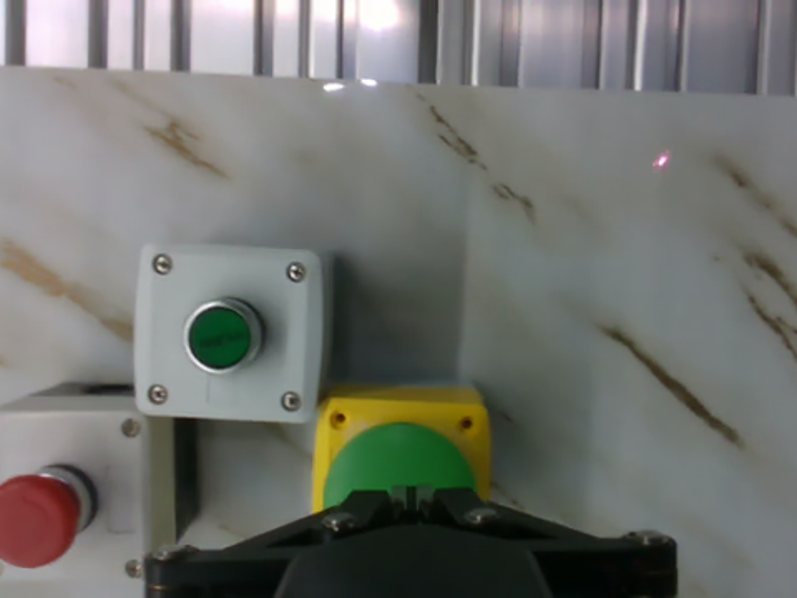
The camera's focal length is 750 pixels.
Drag the red button at 30,517 horizontally toward the nearest side edge of the frame. Which of its sides is at the front, left or right? left
So that the arms' paths don't cross, which object should the left-hand arm in the image handle, the red button at 30,517 or the small green button at 223,334? the red button
